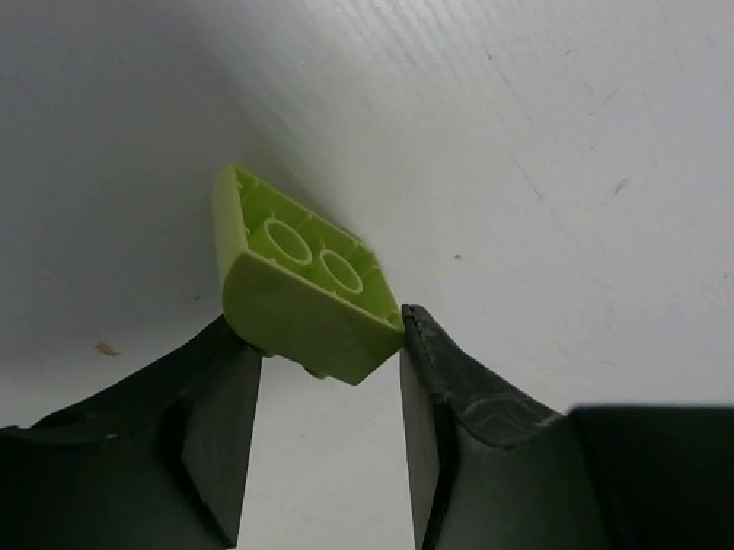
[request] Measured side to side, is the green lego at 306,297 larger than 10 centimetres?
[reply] Nope
